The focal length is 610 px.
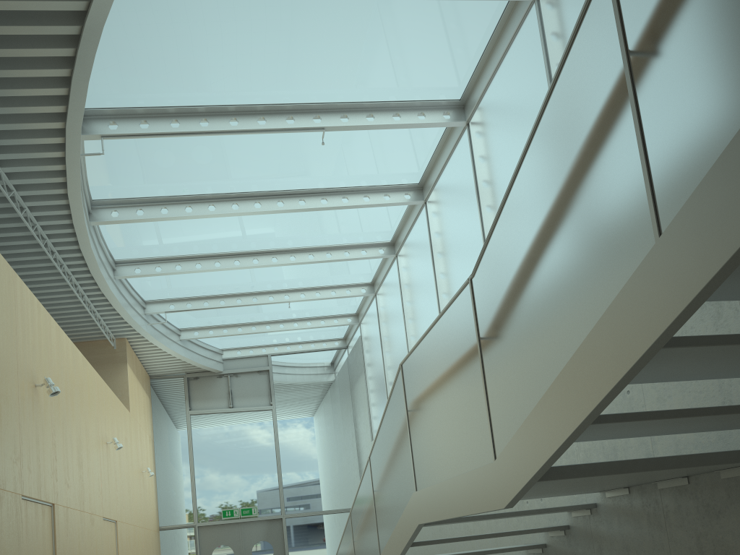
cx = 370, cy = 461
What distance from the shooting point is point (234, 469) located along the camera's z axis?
565 inches

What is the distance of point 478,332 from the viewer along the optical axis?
10.6 ft

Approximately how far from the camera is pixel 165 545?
13799 mm

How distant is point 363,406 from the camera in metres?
13.9

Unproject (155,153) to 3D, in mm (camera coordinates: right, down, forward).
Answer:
(-2437, -3488, 6958)

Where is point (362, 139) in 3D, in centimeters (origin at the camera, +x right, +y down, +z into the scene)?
(-9, -386, 736)

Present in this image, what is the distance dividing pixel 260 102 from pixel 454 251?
2.81m

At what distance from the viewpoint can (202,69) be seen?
5842 millimetres

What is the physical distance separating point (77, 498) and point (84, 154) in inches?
145

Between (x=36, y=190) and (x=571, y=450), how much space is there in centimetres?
605

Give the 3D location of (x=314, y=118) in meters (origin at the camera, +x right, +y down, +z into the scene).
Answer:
(-0.61, -3.80, 6.82)

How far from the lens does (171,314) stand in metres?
11.9

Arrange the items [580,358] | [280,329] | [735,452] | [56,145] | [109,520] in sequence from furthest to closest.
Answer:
[280,329], [109,520], [56,145], [735,452], [580,358]

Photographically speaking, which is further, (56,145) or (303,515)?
(303,515)

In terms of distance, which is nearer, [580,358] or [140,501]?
[580,358]

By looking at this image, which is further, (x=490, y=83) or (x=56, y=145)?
(x=490, y=83)

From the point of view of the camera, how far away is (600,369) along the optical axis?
7.12 feet

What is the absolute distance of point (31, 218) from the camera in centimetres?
695

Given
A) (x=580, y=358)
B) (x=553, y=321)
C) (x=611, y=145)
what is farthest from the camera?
(x=553, y=321)

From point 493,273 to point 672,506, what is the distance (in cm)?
221

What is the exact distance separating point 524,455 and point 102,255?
795cm

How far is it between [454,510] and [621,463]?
41.7 inches

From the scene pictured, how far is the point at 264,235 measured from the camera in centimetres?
934
